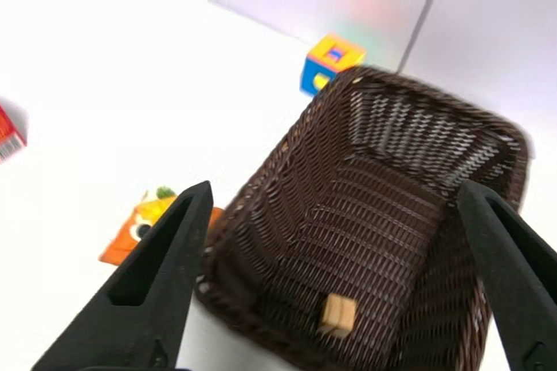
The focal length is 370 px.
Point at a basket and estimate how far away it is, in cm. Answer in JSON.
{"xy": [338, 224], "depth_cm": 40.8}
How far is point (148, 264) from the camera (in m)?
0.095
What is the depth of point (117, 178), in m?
0.404
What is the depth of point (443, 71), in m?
0.486
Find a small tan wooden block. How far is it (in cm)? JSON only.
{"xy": [338, 314], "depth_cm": 33.5}
